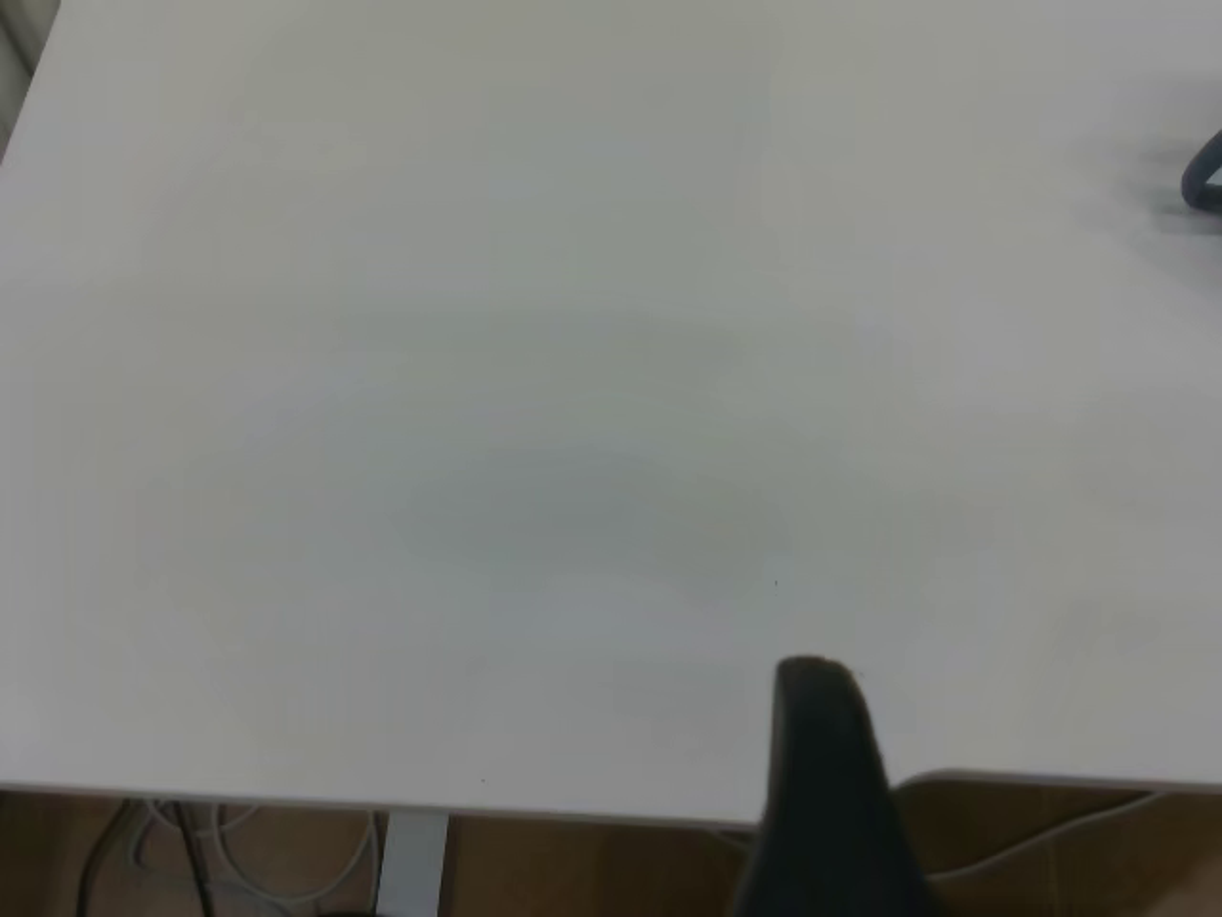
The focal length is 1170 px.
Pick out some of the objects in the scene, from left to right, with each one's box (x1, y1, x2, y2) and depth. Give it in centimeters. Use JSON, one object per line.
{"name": "black cable", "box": [74, 800, 132, 917], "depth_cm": 128.9}
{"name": "black cable", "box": [172, 802, 214, 917], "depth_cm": 126.6}

